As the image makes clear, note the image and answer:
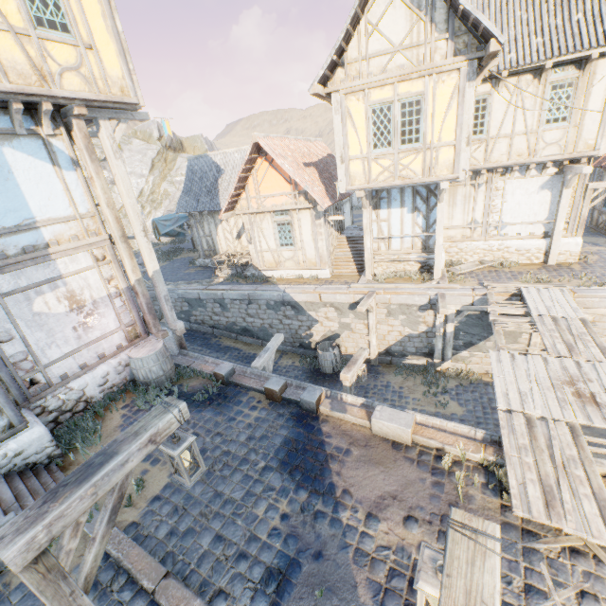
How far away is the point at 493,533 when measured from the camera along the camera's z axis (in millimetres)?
1708

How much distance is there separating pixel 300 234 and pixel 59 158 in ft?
29.7

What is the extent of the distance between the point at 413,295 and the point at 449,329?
1923mm

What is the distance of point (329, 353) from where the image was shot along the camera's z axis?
12.7m

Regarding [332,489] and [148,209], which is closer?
[332,489]

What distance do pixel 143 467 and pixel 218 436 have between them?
1500mm

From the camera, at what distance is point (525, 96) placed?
34.3 ft

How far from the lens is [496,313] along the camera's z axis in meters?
9.23

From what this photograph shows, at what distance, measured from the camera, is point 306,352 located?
14461 millimetres

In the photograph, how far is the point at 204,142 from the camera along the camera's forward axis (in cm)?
4228

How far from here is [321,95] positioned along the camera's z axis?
947cm

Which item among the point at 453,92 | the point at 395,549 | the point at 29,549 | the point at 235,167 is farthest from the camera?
the point at 235,167

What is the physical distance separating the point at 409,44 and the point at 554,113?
19.7 ft

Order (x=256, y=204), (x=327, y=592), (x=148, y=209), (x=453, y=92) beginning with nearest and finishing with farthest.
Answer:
1. (x=327, y=592)
2. (x=453, y=92)
3. (x=256, y=204)
4. (x=148, y=209)

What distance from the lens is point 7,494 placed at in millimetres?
5156

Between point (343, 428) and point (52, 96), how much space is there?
900 centimetres

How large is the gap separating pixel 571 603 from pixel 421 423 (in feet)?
9.44

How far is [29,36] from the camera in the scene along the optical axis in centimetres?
580

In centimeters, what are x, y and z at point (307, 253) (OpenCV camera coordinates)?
(20, -238, 1448)

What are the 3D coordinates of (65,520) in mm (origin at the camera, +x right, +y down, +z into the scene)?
(-1757, 1609, 2244)

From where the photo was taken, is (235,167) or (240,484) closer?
(240,484)

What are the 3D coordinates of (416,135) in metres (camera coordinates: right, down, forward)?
(3.52, -5.20, 9.42)

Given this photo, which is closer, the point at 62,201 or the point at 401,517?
the point at 401,517
